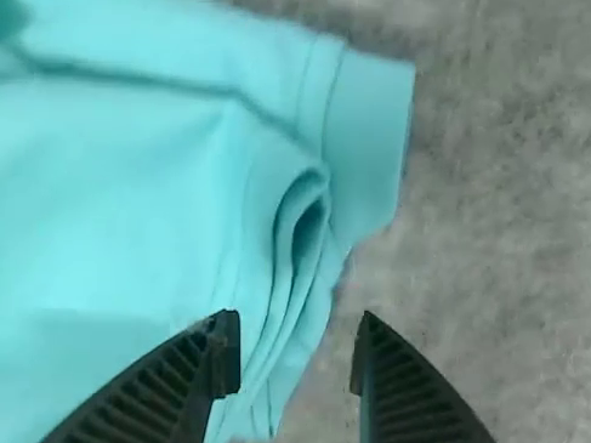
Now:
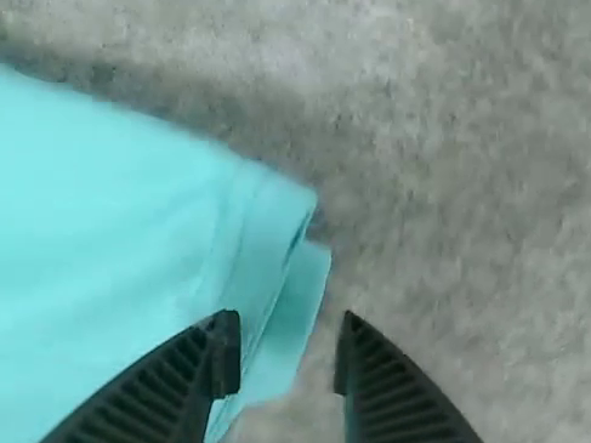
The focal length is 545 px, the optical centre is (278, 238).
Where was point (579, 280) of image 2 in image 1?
out of view
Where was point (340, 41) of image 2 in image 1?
out of view
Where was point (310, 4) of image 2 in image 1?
out of view
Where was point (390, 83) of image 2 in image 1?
out of view
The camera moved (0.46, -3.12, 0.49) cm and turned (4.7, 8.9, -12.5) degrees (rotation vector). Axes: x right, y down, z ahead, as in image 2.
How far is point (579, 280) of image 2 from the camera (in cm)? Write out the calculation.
In image 1: out of view, so can't triangulate
Depth ≈ 18.9 cm
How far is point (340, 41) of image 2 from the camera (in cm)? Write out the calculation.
In image 1: out of view, so can't triangulate
Depth ≈ 16.5 cm
